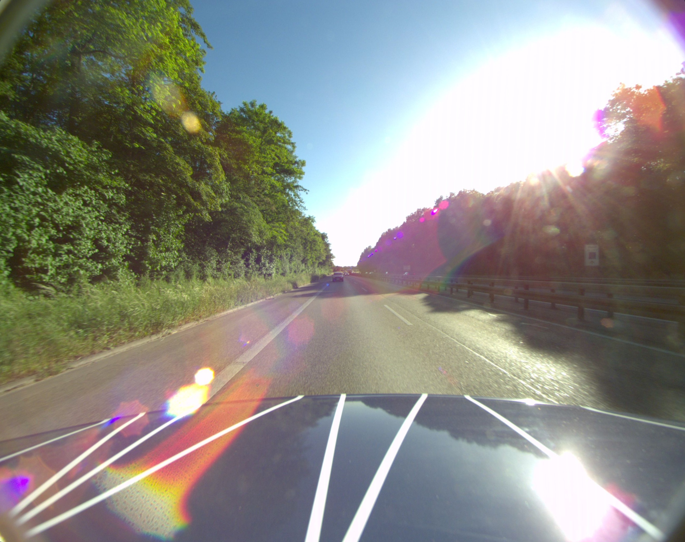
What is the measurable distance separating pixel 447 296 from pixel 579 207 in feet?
69.3

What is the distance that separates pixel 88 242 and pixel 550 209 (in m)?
33.0

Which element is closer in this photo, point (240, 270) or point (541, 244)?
point (240, 270)

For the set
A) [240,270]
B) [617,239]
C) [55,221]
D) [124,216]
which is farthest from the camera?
[617,239]

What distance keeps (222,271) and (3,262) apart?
36.8 ft

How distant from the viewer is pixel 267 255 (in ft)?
86.4

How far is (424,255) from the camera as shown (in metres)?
67.2

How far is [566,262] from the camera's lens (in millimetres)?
24593

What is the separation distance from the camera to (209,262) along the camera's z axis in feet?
50.4

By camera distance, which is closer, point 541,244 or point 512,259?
point 541,244

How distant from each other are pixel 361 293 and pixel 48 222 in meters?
15.0

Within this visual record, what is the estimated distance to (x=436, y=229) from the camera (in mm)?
46328

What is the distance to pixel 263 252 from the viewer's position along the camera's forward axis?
2466 cm

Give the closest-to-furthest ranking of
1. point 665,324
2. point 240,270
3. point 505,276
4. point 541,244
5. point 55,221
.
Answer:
point 665,324
point 55,221
point 240,270
point 541,244
point 505,276

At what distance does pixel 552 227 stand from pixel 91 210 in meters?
34.3

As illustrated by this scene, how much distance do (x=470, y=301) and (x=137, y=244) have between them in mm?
15182

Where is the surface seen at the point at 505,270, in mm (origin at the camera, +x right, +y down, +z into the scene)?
(22392, -469, 33221)

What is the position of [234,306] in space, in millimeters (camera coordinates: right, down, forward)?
(-5061, 1522, 11094)

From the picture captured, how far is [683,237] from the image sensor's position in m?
16.8

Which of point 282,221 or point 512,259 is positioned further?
point 512,259

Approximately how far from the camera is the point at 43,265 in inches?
271

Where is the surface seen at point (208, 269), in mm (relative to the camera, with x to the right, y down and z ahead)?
(-8521, -260, 15140)

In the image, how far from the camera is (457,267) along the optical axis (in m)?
48.2
